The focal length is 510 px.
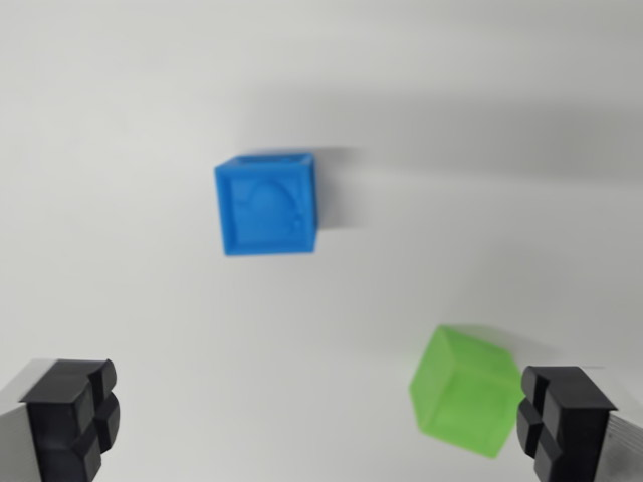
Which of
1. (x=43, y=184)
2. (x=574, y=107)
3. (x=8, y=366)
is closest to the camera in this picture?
(x=574, y=107)

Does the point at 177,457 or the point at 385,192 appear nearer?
the point at 385,192

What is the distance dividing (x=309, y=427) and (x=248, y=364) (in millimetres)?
69

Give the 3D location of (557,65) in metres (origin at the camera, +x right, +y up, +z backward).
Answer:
(0.141, 0.110, -0.318)

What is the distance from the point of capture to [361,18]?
313mm

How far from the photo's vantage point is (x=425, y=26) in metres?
0.31

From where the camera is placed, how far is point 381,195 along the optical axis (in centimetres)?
34.1

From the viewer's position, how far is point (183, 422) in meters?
0.39

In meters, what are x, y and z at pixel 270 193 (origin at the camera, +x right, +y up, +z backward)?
(-0.034, 0.029, -0.293)

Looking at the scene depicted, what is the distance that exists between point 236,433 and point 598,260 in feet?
0.95

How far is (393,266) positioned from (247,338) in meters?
0.12

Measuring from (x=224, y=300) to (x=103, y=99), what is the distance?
15.5cm

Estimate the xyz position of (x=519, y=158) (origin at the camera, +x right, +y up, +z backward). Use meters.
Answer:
(0.124, 0.055, -0.332)

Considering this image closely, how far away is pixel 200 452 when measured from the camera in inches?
15.59

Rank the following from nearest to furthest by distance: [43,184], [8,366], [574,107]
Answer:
[574,107], [43,184], [8,366]

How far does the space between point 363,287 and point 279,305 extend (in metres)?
0.06

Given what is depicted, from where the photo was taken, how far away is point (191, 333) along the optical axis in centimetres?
37.1

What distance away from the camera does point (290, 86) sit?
1.066 feet

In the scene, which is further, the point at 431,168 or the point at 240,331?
the point at 240,331

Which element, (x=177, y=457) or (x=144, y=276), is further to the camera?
(x=177, y=457)

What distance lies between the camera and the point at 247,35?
0.32m

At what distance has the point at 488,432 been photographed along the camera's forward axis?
32.5 cm

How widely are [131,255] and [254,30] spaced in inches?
6.80
